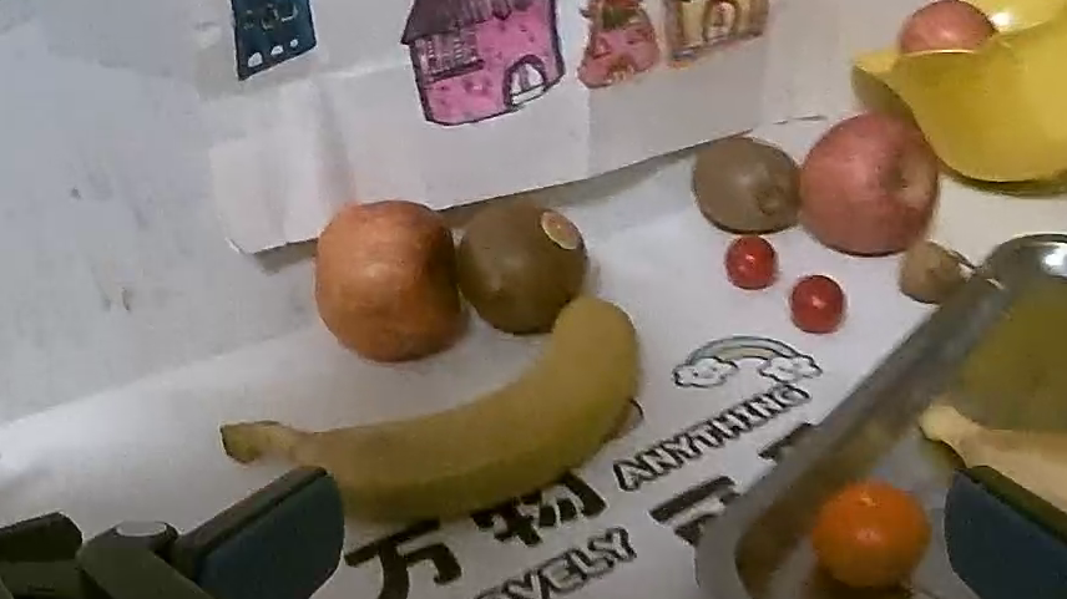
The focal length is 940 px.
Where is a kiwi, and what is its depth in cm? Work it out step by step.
Location: (519, 260)
Edge pixels: (479, 311), (559, 213)
Size in pixels = sqrt((559 - 479)^2 + (311 - 213)^2) = 127 px
Actual size ≈ 5.4 cm
Depth = focal length * actual size / size in pixels = 940 * 5.4 / 127 = 40.0 cm
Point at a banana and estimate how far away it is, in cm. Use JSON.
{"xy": [484, 451], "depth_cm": 29.6}
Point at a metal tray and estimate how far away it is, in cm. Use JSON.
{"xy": [1066, 334], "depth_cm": 38.7}
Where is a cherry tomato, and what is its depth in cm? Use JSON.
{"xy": [817, 299], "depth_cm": 39.4}
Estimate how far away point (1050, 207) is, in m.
0.512
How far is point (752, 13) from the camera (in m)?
0.517
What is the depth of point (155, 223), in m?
0.358
